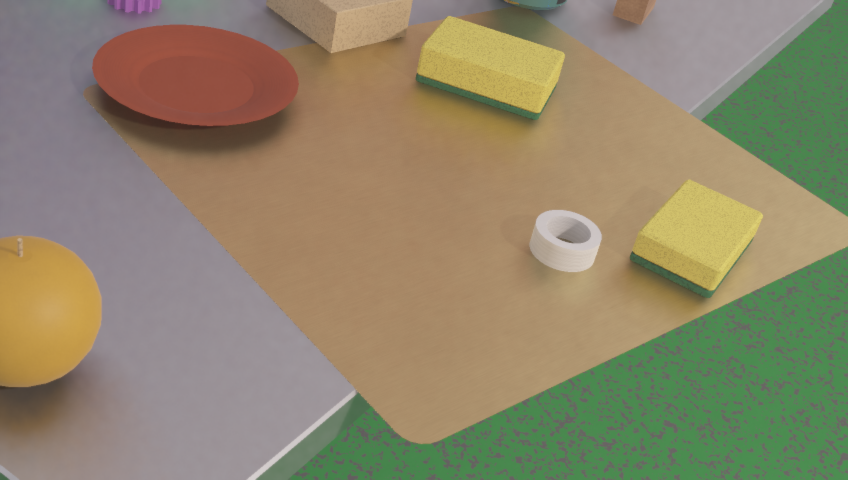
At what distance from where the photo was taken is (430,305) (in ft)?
2.383

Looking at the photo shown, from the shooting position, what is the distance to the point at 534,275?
0.773 metres

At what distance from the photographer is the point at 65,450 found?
0.579 m

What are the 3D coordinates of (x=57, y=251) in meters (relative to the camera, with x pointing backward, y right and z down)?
(-0.592, -0.192, 0.006)

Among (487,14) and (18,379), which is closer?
(18,379)

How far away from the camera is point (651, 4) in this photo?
1.167 meters

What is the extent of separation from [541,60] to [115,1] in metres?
0.367

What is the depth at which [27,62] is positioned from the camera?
34.44 inches

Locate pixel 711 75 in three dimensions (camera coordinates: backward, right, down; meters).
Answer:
(-1.086, 0.276, -0.158)

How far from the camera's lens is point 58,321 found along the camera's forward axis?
1.875 ft

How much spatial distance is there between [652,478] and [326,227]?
1352 millimetres

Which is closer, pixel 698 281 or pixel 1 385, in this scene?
pixel 1 385

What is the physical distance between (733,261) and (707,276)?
40 millimetres

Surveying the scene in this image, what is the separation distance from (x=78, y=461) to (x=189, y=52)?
17.23 inches

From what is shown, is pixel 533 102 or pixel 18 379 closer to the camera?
pixel 18 379

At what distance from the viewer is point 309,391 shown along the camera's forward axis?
64.5 centimetres

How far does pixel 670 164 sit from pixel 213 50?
38.7 centimetres

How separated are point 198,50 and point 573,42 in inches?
14.47

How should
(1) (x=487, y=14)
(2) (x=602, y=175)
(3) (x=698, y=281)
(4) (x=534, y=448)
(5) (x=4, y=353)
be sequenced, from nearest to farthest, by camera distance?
(5) (x=4, y=353) → (3) (x=698, y=281) → (2) (x=602, y=175) → (1) (x=487, y=14) → (4) (x=534, y=448)

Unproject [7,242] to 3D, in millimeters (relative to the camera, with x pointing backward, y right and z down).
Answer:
(-587, -216, 1)

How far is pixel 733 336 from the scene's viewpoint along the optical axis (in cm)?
234.1

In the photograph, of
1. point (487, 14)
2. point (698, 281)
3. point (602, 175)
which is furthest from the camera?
point (487, 14)

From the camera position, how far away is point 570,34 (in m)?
1.101
